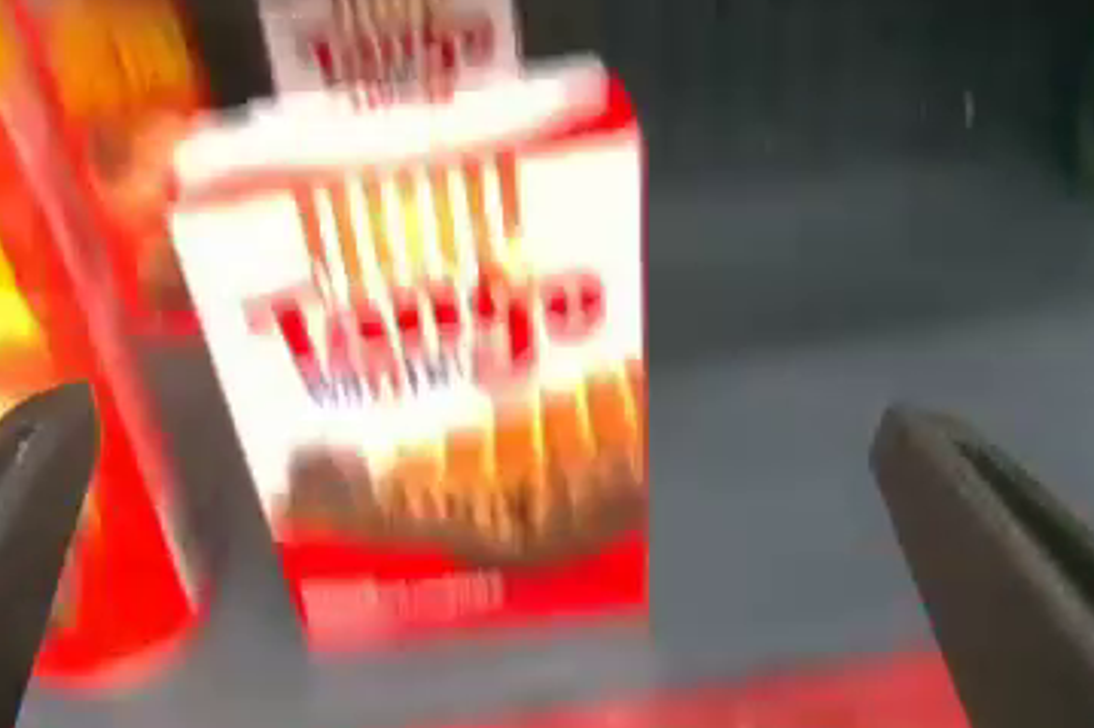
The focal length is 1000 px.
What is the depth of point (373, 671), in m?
0.283
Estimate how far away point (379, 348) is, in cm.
22.8
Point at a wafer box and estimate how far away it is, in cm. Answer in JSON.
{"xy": [409, 239], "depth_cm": 21.2}
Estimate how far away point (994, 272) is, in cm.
39.4
